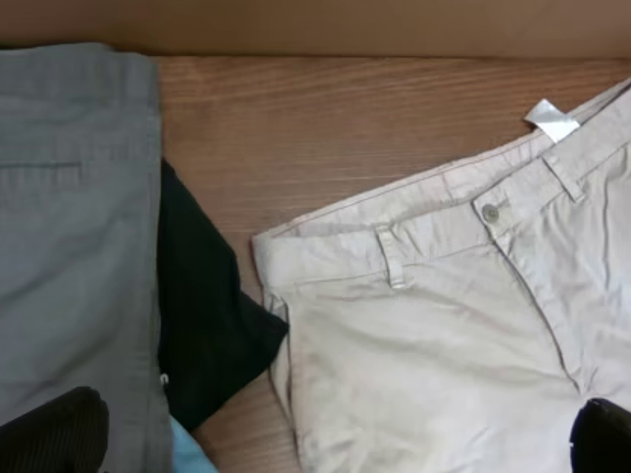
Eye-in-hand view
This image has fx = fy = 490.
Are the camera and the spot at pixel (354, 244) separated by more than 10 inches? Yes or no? yes
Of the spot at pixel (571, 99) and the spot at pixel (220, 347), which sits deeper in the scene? the spot at pixel (571, 99)
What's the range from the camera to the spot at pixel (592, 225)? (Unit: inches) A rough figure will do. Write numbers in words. eighteen inches
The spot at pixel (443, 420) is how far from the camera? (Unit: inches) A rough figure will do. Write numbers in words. sixteen inches
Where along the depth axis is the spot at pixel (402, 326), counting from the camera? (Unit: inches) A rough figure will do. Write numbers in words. seventeen inches
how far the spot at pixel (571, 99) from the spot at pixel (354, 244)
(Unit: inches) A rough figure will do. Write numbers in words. eleven inches
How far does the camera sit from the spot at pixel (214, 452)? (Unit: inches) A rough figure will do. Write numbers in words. fifteen inches
